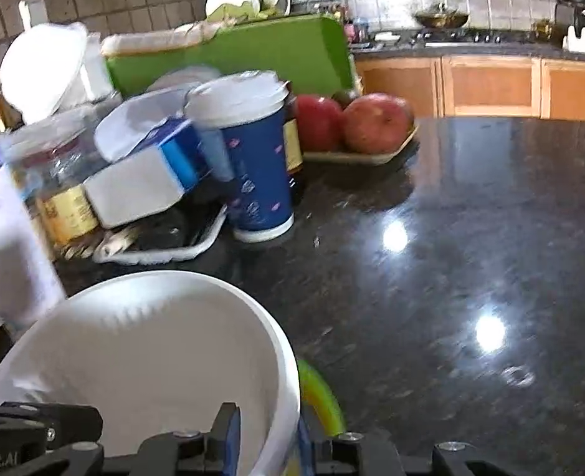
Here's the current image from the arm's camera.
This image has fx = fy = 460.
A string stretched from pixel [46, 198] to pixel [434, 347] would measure 40.3 cm.
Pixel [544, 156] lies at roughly 56.2 cm from the camera.
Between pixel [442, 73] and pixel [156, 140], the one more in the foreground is pixel [156, 140].
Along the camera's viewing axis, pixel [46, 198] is 44.5 cm out.
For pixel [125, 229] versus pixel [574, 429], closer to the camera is pixel [574, 429].
